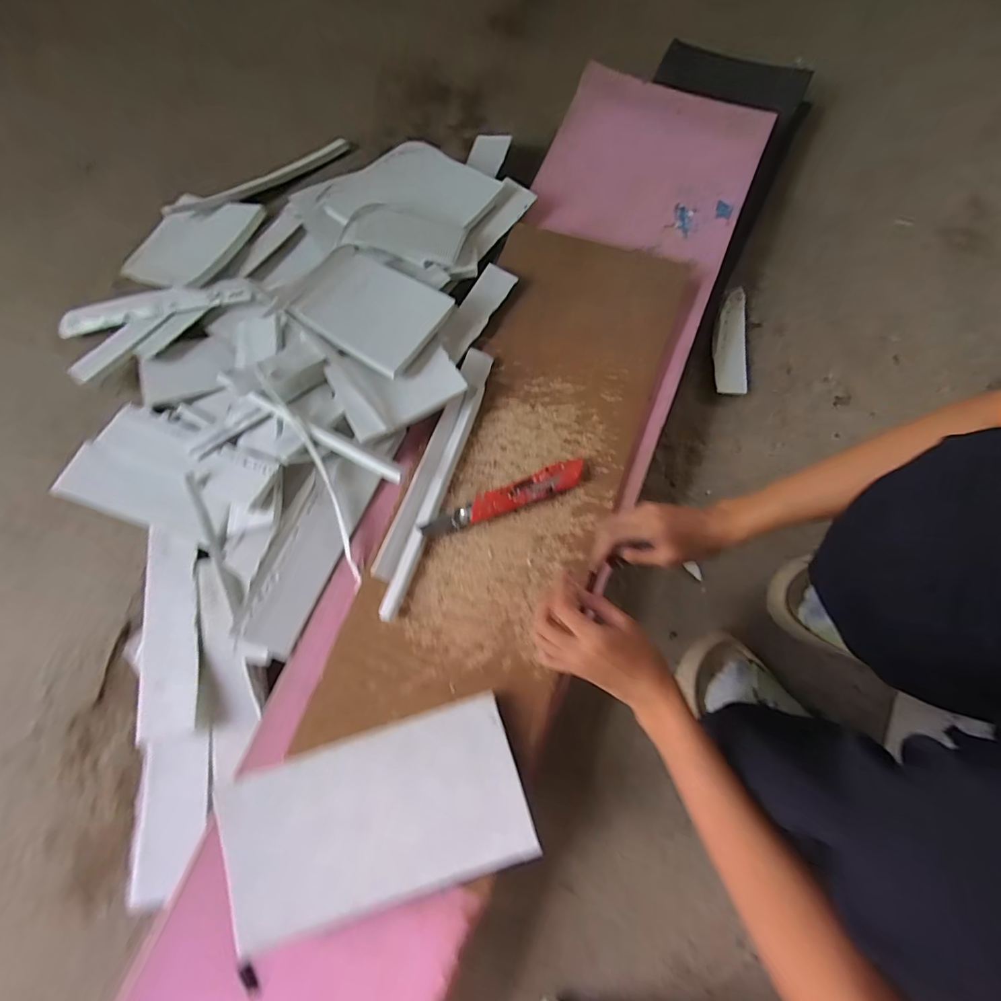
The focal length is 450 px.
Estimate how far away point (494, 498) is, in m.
0.477
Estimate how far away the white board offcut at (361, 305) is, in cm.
51.2
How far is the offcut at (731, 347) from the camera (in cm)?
59.6
